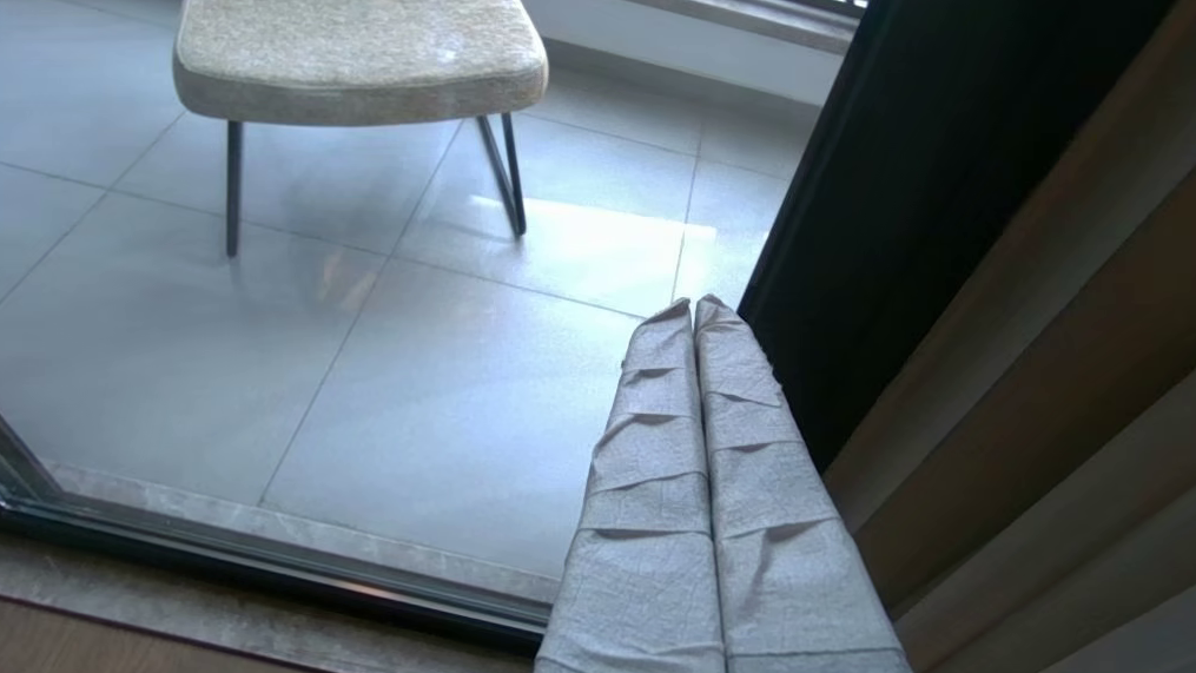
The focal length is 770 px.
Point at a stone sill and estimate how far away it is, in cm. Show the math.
Pixel: (166, 619)
Opposite edges: (189, 641), (202, 583)
Apparent size = √((202 − 189)² + (641 − 583)²) = 59 px
True size ≈ 8.3 cm
Depth = focal length × true size / apparent size = 770 × 8.3 / 59 = 108.3 cm
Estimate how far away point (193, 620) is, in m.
1.109
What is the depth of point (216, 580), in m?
1.134
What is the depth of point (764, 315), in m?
0.552
